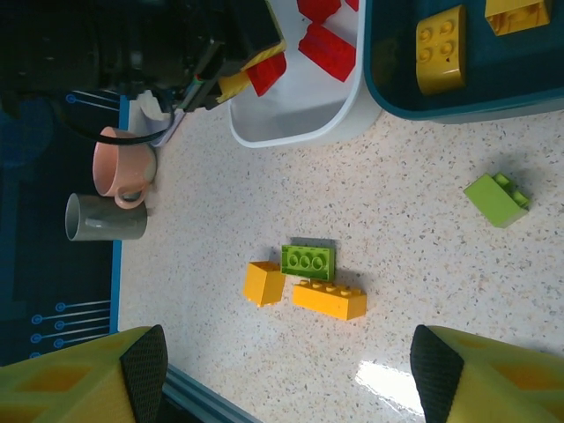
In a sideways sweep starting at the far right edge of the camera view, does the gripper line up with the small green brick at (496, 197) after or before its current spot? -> before
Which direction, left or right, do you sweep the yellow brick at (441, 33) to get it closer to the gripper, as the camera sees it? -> left
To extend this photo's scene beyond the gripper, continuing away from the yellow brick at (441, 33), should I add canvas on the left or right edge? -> left
